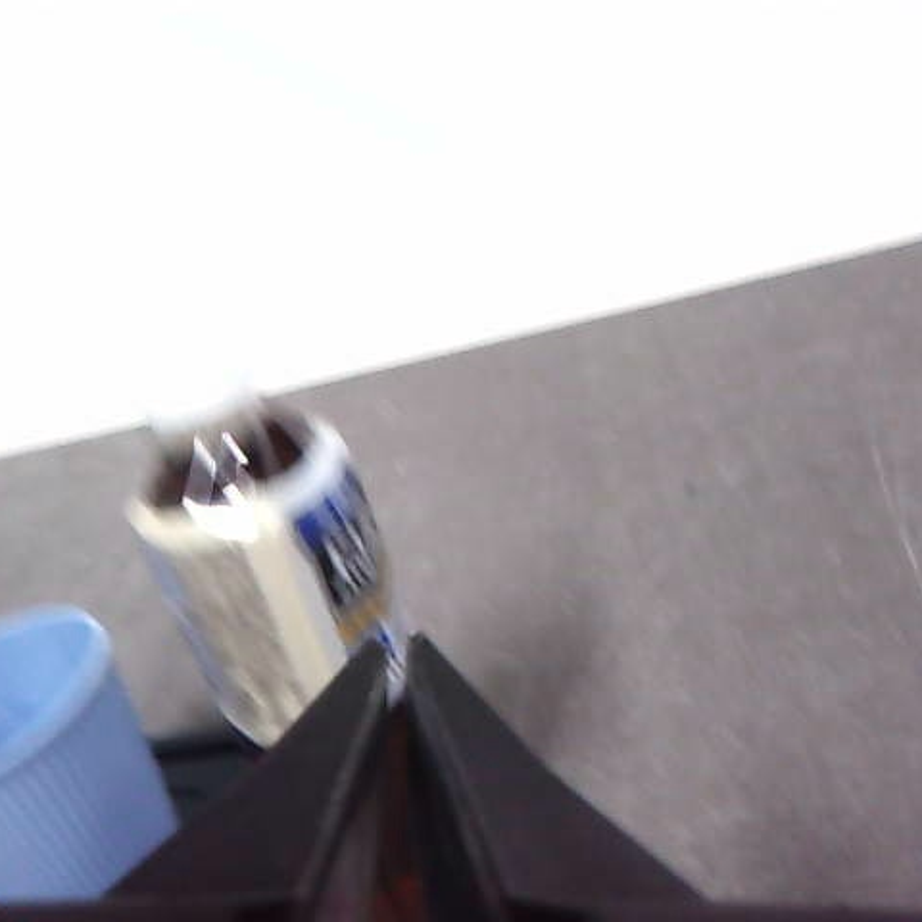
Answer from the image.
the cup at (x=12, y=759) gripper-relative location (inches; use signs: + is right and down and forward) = (-4.5, 4.1, 4.1)
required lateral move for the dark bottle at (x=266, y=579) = left
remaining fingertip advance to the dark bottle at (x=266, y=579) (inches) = 3.1
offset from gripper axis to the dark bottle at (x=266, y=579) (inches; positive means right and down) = (-1.2, 1.2)
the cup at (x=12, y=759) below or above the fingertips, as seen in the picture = below
